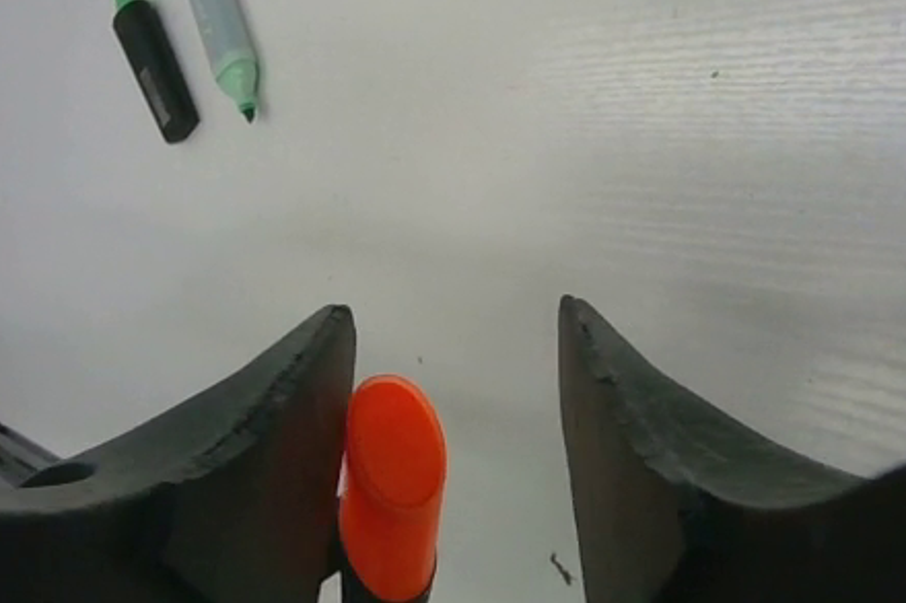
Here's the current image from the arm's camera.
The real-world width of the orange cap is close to 1.7 cm.
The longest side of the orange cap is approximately 3.9 cm.
